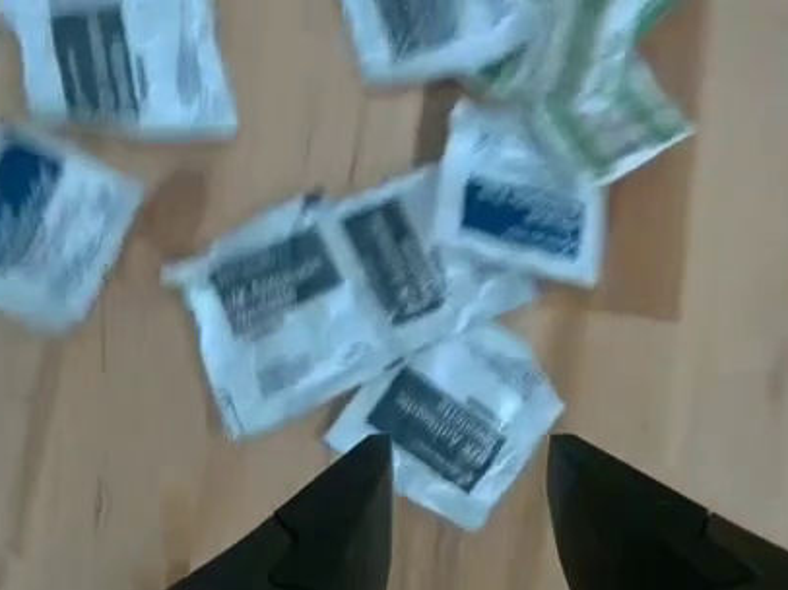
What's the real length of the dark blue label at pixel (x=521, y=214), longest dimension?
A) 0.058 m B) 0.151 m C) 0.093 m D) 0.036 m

D

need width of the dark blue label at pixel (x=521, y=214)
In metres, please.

0.018 m

